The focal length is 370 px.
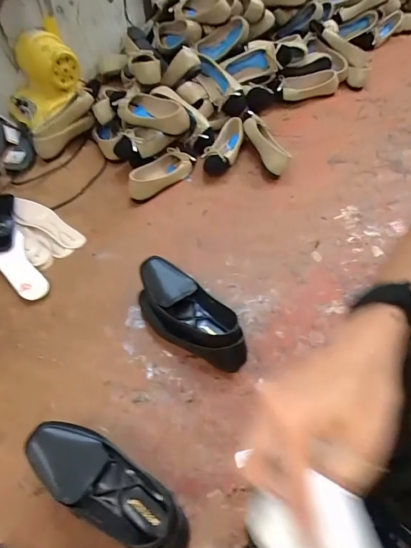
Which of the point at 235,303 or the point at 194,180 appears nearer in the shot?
the point at 235,303

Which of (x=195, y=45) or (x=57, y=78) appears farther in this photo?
(x=195, y=45)

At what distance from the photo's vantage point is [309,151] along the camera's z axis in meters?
1.013

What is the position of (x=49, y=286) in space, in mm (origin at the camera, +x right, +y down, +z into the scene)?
(-304, 24, 715)

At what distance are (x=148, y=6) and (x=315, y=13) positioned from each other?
0.564 metres

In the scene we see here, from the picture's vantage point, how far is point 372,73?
1.198m

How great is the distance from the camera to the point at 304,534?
22.1cm

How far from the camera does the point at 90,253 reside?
782 mm

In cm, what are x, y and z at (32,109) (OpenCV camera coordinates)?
(-49.3, -46.7, 104.3)

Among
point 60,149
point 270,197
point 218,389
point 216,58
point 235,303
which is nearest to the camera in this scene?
point 218,389

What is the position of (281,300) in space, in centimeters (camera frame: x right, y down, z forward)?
(15.1, 5.2, 72.4)

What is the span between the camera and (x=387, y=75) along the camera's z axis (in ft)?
4.032

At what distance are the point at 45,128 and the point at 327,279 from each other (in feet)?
2.842

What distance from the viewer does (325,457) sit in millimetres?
216

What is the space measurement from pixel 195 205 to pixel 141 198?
0.436 feet

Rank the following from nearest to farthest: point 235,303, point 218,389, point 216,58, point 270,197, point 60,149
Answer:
point 218,389 < point 235,303 < point 270,197 < point 60,149 < point 216,58

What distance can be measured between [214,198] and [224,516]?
0.650 meters

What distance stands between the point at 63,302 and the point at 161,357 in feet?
0.736

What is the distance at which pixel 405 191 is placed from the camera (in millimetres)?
910

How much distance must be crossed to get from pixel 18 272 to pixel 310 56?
3.451ft

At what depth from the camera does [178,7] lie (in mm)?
1192

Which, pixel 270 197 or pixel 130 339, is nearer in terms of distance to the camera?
pixel 130 339

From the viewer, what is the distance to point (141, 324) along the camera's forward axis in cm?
67.8
